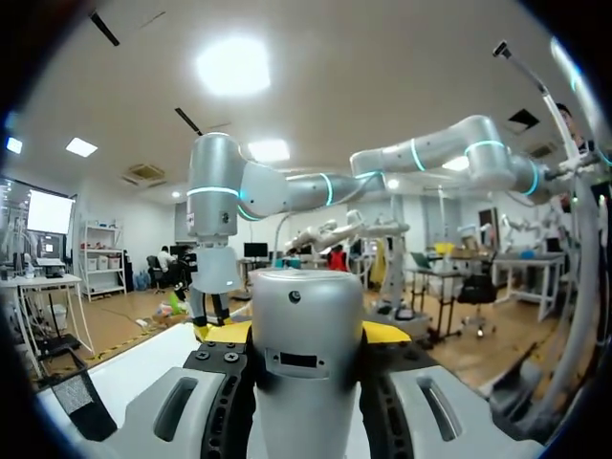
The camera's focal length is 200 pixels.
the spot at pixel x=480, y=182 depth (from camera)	35 cm.
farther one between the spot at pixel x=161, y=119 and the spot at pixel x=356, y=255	The spot at pixel x=356, y=255.
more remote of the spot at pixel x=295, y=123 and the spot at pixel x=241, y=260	The spot at pixel x=241, y=260.
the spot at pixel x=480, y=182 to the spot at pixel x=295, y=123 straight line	258 cm.
